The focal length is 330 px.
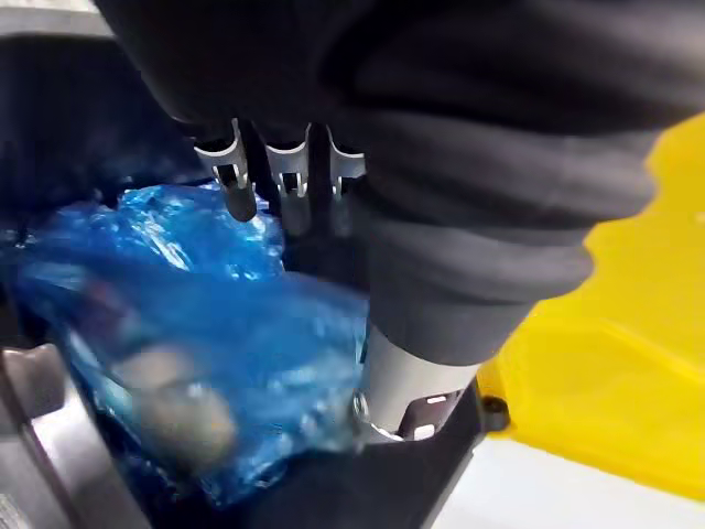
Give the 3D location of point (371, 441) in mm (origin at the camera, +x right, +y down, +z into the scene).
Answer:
(4, 65, 131)

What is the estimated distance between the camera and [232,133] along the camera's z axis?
0.428 ft

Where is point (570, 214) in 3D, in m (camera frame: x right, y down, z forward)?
(0.039, -0.011, 0.062)

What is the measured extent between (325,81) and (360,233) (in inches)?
1.30

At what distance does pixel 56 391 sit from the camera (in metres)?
0.117

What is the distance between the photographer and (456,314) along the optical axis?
0.083 meters

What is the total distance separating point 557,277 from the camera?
0.072 metres

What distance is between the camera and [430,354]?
0.311 feet

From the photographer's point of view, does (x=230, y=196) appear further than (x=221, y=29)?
Yes

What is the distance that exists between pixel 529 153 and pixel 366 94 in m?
0.033

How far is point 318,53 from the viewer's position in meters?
0.066

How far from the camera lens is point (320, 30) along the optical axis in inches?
2.44

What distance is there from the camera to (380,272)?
86 mm

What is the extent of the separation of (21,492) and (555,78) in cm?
16.9

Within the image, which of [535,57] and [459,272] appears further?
[459,272]

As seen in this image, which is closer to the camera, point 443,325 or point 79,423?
point 443,325

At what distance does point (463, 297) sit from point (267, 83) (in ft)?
0.223

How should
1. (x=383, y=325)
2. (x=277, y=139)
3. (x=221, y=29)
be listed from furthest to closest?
(x=277, y=139) → (x=383, y=325) → (x=221, y=29)

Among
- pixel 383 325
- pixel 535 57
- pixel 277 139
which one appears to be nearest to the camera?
pixel 535 57

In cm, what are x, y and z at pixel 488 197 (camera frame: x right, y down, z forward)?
(2.3, -1.4, 6.1)

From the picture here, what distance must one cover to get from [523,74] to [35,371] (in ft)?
0.529

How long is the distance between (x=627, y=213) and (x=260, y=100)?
0.086 metres

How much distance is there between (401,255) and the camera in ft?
0.251
